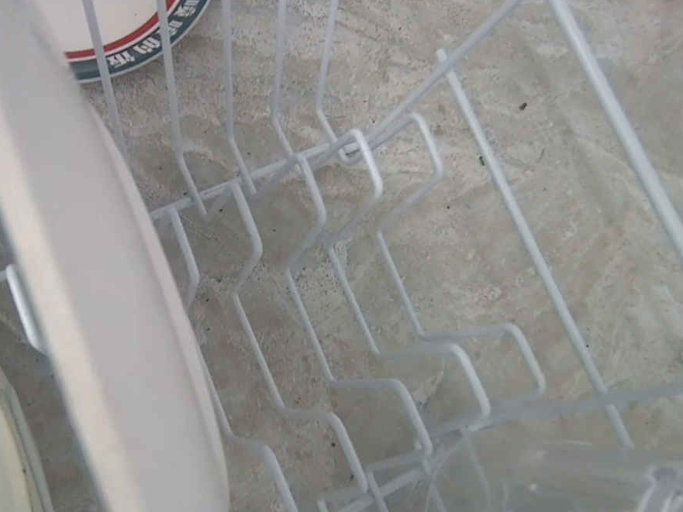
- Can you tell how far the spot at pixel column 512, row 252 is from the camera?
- 31.8 cm.
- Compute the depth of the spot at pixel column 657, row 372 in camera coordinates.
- 33.0 cm.
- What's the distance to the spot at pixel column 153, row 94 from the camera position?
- 26.6 cm.
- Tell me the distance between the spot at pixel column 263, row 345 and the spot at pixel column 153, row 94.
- 13.5 cm.
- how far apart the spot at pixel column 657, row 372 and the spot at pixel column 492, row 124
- 16.0 cm.
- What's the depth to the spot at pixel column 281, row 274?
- 26.5 cm.
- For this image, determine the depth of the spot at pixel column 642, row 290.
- 34.2 cm.
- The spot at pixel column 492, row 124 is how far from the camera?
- 33.7 cm.
